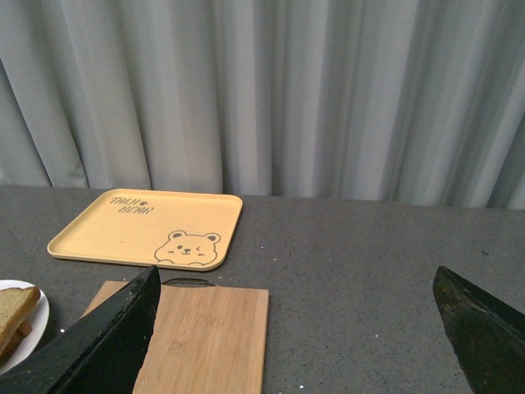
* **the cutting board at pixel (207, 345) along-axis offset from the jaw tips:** 16.7 cm
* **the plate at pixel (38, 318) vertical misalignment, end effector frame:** Down 26.3 cm
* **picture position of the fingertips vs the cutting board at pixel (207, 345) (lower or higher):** Higher
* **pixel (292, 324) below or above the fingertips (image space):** Below
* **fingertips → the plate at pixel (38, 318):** 44.2 cm
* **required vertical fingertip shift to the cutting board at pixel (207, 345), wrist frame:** Down 26.5 cm
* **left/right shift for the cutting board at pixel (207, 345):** Left 7.3 cm
